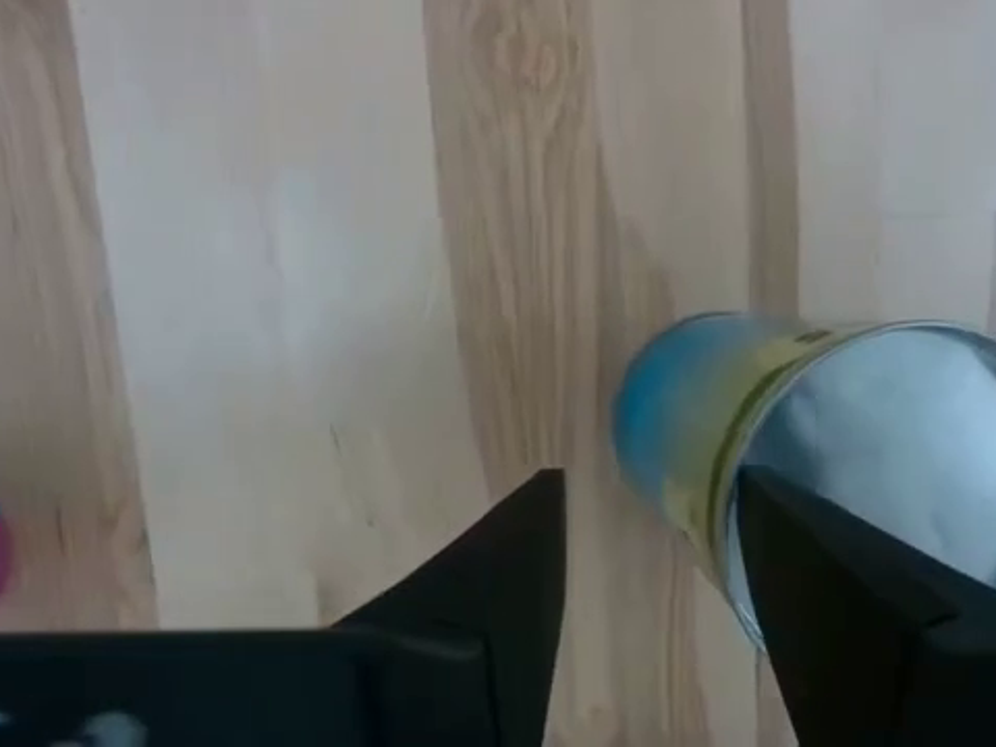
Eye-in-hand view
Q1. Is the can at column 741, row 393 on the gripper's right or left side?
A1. right

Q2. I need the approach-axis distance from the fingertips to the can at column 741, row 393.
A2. 0.4in

